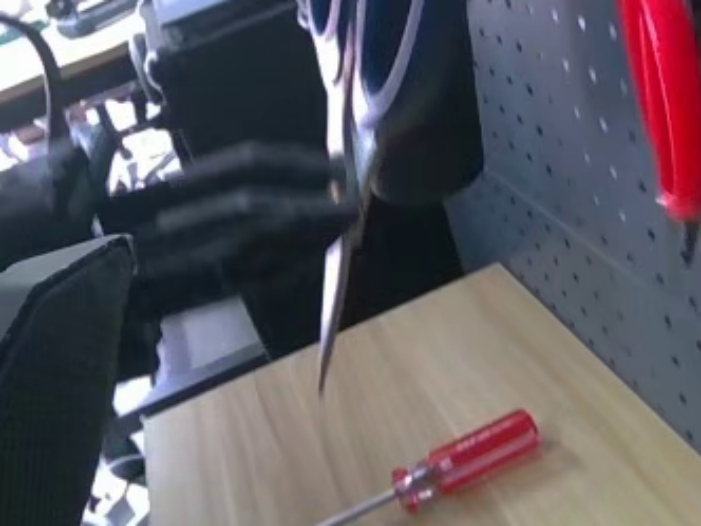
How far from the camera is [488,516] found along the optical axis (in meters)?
0.43

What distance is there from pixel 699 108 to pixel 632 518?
0.26m

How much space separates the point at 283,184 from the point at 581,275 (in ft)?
0.92

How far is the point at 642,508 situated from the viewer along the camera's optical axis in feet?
1.32

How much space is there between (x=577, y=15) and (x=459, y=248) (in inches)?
15.34

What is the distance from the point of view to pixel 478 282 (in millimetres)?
607

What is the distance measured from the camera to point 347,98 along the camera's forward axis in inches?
8.32

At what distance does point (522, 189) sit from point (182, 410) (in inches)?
11.31

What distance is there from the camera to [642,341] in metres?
0.42

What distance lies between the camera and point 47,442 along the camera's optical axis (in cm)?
7.8

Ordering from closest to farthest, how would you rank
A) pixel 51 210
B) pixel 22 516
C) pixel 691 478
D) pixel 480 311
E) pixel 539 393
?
pixel 22 516 < pixel 51 210 < pixel 691 478 < pixel 539 393 < pixel 480 311

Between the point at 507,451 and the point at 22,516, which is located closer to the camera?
the point at 22,516

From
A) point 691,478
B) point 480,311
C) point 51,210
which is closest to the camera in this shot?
point 51,210

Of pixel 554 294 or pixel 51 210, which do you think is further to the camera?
pixel 554 294

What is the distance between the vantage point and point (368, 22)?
181mm

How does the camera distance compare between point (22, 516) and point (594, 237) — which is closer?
point (22, 516)

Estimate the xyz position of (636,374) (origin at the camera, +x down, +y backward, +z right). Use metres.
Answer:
(0.059, -0.450, 0.153)

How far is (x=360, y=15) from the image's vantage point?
18.7 centimetres

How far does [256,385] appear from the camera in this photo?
593mm

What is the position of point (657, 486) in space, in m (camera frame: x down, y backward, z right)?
(0.107, -0.410, 0.148)

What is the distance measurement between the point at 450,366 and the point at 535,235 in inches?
3.93

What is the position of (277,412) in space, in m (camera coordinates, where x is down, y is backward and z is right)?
(0.098, -0.559, -0.048)

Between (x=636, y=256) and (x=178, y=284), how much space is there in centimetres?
24.7
